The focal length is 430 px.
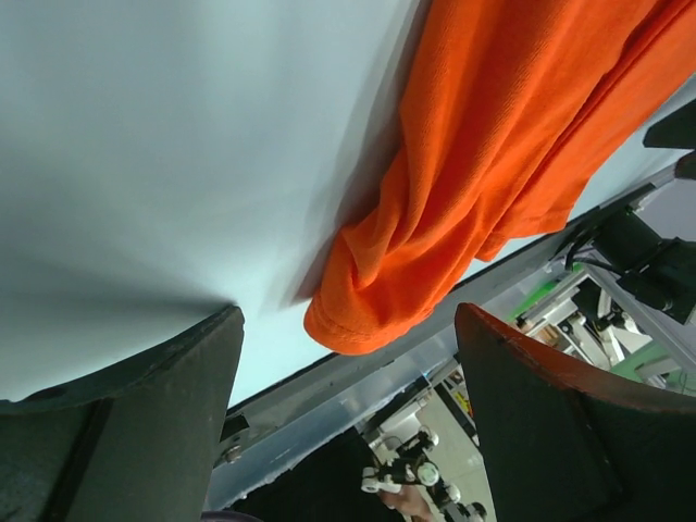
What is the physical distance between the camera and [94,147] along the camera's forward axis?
0.071 meters

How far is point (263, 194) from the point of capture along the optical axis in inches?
4.26

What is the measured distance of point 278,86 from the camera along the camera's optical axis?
8.4cm

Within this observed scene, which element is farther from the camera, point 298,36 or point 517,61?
point 517,61

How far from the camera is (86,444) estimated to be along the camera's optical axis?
63mm

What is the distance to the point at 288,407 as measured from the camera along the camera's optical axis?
310 millimetres

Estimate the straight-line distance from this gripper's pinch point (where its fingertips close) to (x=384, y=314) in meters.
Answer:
0.025

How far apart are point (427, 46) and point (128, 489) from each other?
0.110m

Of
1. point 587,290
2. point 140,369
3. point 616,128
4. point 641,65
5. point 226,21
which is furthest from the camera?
point 587,290

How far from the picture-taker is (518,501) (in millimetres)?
95

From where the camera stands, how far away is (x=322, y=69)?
8.8 centimetres

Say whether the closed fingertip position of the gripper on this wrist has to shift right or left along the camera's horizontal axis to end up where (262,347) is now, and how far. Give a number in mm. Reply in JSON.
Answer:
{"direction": "left", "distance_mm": 39}

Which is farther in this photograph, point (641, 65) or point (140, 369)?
point (641, 65)

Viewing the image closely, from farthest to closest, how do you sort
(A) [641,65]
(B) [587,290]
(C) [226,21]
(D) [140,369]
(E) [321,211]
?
1. (B) [587,290]
2. (A) [641,65]
3. (E) [321,211]
4. (D) [140,369]
5. (C) [226,21]

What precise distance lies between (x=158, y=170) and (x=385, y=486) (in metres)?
0.913

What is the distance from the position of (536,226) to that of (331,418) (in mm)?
349

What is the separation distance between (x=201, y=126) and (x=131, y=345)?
79mm

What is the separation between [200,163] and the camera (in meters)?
0.088

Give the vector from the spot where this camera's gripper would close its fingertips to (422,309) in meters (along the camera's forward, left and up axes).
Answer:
(0.024, -0.031, -0.003)

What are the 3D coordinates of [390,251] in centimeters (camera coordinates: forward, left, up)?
(14.8, -1.4, 0.3)

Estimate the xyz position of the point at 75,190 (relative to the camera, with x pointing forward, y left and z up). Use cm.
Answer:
(7.5, 5.0, 1.2)

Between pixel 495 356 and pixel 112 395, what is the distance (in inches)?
3.41

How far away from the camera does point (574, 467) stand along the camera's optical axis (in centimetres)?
7.1

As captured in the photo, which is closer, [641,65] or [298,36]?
[298,36]

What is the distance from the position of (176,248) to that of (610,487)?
100 millimetres

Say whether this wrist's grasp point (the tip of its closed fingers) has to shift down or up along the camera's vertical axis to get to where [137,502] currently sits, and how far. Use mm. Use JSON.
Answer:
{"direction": "down", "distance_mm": 28}

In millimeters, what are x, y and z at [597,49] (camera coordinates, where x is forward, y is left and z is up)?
(122, -72, 61)
